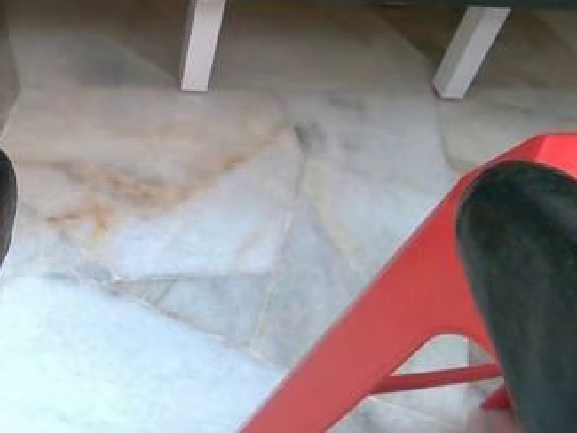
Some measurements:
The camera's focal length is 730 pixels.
Prompt: dist the spot at <25, 425> to the spot at <80, 204> (mm)?
Response: roughly 271 mm

Prompt: Distance to the spot at <201, 338> exceeds distance to the spot at <25, 425> by how much (mm)?
Response: About 111 mm.

Prompt: distance from camera to the spot at <196, 190> (mm)?
Response: Estimated at 889 mm.

Prompt: Let me know whether the spot at <391, 102> is farther from the camera than 500 mm. Yes or no?
Response: Yes.

Prompt: depth from camera for the spot at <80, 204>
(in mm)
Response: About 826 mm.

Prompt: Compute the norm of the vector from the spot at <196, 190> to the spot at <345, 142>. (in mm)
Response: Estimated: 243 mm.

Prompt: So how far is the spot at <252, 261> from the spot at <201, 338> (mm)?
Response: They're about 121 mm apart.

